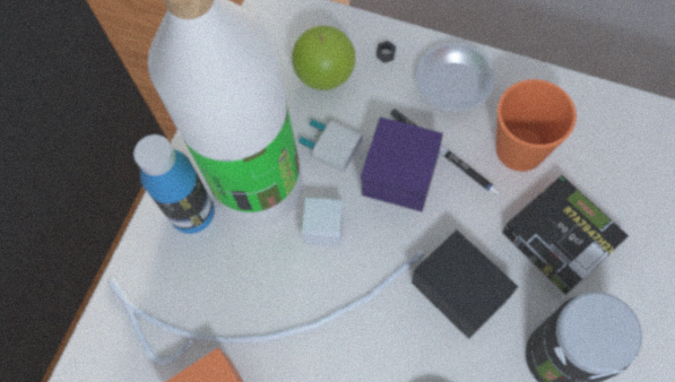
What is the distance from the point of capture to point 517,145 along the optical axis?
2.102 ft

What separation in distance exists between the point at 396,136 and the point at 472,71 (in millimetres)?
134

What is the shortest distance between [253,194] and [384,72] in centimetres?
21.9

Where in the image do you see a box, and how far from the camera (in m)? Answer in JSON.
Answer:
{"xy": [463, 284], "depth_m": 0.619}

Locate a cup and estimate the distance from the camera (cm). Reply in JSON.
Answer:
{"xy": [533, 123], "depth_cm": 70.6}

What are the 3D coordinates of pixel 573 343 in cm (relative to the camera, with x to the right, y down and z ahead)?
(16.9, 10.9, 52.2)

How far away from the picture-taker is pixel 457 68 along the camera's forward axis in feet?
2.448

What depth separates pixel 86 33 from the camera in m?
1.055

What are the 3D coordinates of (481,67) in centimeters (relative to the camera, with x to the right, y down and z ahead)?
(14.6, -12.6, 73.9)

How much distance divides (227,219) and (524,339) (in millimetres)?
295

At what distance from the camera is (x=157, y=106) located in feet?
4.827

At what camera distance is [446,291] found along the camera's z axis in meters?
0.618

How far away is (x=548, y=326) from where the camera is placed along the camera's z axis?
555 mm

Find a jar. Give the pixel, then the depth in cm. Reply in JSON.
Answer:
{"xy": [583, 343], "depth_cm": 52.2}

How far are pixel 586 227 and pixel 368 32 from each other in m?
0.302

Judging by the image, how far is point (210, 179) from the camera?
604 millimetres

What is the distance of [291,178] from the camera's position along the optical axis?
643 mm
